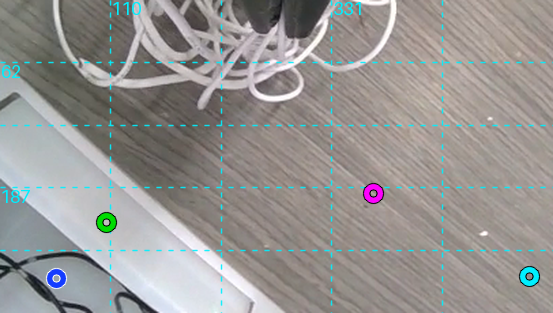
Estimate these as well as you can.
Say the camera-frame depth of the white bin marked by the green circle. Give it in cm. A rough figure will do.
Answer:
approx. 16 centimeters
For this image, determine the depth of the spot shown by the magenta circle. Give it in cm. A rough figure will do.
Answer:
approx. 22 centimeters
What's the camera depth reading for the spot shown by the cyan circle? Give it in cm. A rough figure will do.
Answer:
approx. 24 centimeters
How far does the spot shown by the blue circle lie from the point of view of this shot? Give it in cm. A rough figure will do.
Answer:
approx. 19 centimeters
